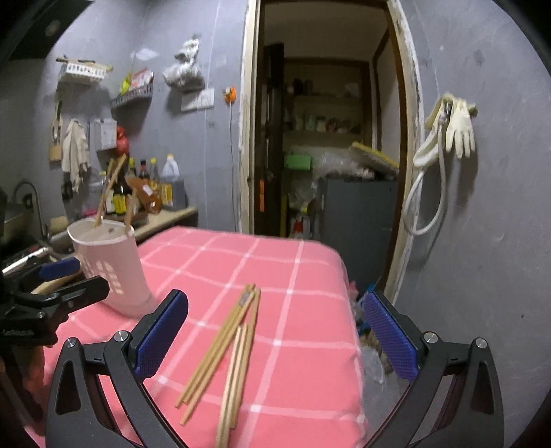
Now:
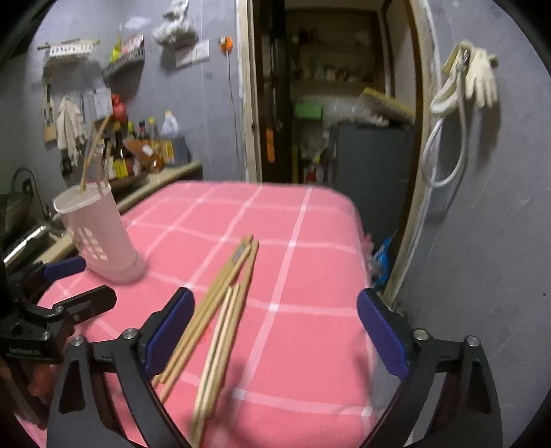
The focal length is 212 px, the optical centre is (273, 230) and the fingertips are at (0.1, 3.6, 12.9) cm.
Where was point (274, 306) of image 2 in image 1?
[278, 342]
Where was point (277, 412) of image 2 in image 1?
[289, 420]
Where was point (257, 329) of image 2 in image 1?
[266, 359]
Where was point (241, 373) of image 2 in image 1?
[255, 392]
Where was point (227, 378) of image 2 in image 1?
[245, 397]
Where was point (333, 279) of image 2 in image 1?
[326, 320]
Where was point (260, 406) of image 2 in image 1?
[275, 416]
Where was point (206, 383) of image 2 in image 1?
[227, 401]
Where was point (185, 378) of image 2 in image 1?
[207, 398]
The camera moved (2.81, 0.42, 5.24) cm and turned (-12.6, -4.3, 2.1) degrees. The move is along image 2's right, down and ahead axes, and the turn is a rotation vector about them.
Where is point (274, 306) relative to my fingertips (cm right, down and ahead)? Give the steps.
Same point in image 1: (278, 342)
Lens distortion: large, but it has little effect on this depth
Corrected for the turn = (278, 342) rotated by (12.6, 4.3, -2.1) degrees = (296, 288)
Disparity in x = 296 - 274 = 22 px
Pixels from centre = 296 - 273 = 23 px
Depth = (focal length * move right - pixels from centre * move ahead) / disparity = (212 * 2.81 - 23 * 5.24) / 22 = (595.72 - 120.52) / 22 = 475.2 / 22 = 21.6 cm
Right of the camera: about 0.1 cm
Down from the camera: about 8.2 cm
Offset = (right, down, depth) - fingertips = (0.1, 8.2, 21.6) - (0.1, 3.6, 12.9) = (0.0, 4.6, 8.7) cm
Is that point where the fingertips would close? no
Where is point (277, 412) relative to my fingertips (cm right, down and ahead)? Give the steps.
Same point in image 1: (289, 420)
Lens distortion: too large to triangulate
Depth: about 11.2 cm
Right of the camera: about 0.3 cm
Down from the camera: about 13.3 cm
Offset = (right, down, depth) - fingertips = (0.3, 13.3, 11.2) - (0.1, 3.6, 12.9) = (0.2, 9.7, -1.7) cm
Is that point where the fingertips would close? no
